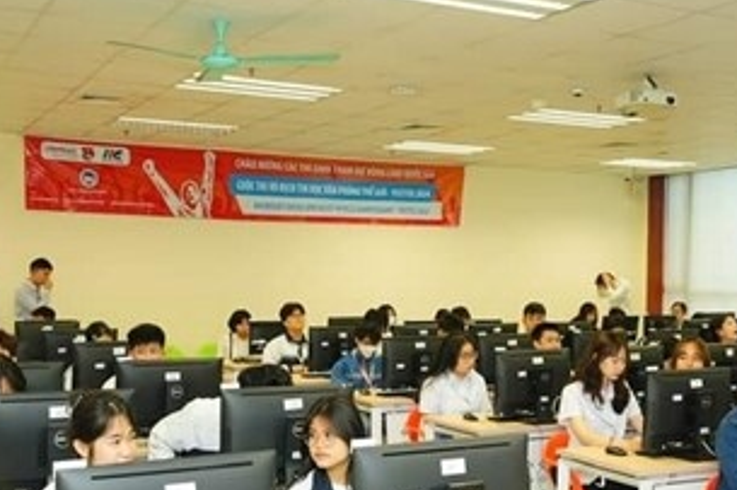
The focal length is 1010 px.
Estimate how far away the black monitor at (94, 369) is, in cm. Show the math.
Opposite edges: (72, 356), (124, 356)
Real size ≈ 28.5 cm
Size in pixels = 124 − 72 = 52 px
Depth = focal length × real size / size in pixels = 1010 × 28.5 / 52 = 553.6 cm
